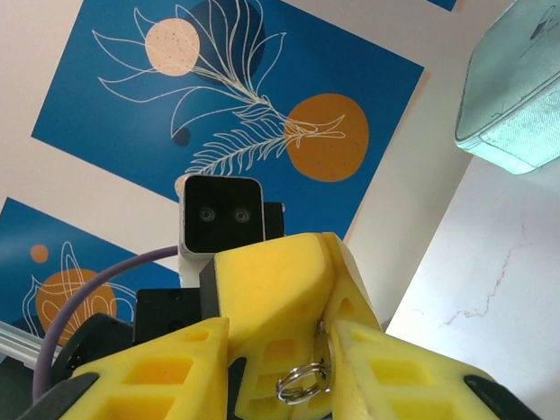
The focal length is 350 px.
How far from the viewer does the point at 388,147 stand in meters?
0.655

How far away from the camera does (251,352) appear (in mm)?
93

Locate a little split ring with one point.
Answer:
(301, 381)

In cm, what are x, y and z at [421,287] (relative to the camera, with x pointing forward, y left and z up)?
(58.1, -23.3, -12.7)

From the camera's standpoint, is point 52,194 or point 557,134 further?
point 52,194

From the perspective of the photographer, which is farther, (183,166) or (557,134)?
(183,166)

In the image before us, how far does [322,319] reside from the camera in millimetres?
96

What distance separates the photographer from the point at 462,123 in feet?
1.580

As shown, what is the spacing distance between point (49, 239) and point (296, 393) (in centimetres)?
73.5

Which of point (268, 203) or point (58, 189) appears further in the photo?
point (58, 189)

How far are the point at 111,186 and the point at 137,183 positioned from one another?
0.052 m

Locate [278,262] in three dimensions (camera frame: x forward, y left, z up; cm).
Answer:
(9.9, 0.0, -1.5)

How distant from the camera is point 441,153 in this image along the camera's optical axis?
0.654m

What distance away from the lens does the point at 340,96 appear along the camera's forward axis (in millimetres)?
650

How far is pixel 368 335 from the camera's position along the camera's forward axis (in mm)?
81

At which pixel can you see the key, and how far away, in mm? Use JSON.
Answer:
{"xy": [319, 344], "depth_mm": 99}

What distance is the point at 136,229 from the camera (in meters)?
0.674

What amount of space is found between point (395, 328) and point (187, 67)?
0.598 meters

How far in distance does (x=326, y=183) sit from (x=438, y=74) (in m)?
0.285
